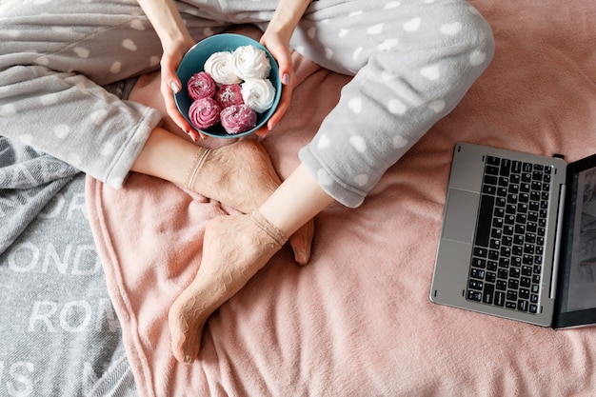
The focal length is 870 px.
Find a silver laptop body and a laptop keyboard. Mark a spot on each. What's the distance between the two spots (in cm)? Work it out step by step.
Silver laptop body: pixel (489, 261), depth ≈ 148.2 cm
Laptop keyboard: pixel (510, 234), depth ≈ 149.7 cm
Difference across the image ≈ 5.9 cm
Depth difference = 149.7 - 148.2 = 1.5 cm
Straight-line distance = √(difference across the image² + depth difference²) = √(5.9² + 1.5²) = 6.1 cm
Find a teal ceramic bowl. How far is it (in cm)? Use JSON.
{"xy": [197, 65], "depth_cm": 152.5}
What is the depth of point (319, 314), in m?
1.476
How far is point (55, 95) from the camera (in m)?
1.519
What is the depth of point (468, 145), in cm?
156.7
